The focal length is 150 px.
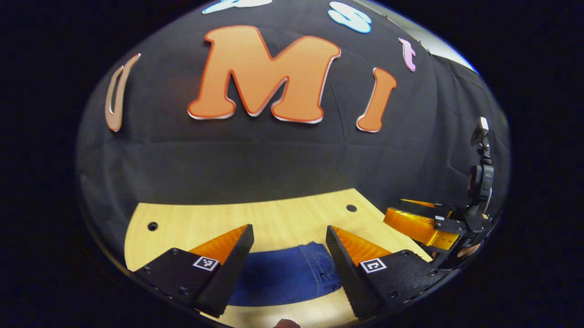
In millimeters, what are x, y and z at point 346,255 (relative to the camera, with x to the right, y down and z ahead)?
(36, 67, 76)

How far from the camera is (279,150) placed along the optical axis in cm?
31.6

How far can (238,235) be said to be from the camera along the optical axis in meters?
0.106

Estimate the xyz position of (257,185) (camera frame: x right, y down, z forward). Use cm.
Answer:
(-9.3, 5.7, 37.9)

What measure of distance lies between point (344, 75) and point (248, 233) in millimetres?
324

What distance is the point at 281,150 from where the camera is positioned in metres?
0.317

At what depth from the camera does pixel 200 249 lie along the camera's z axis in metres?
0.072

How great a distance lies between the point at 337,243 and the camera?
9.6 cm

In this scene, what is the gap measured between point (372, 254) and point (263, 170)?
30.9 centimetres

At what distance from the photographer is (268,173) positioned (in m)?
0.355

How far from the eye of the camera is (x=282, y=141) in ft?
0.999

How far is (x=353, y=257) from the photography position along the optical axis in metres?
0.072

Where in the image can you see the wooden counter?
(283, 219)
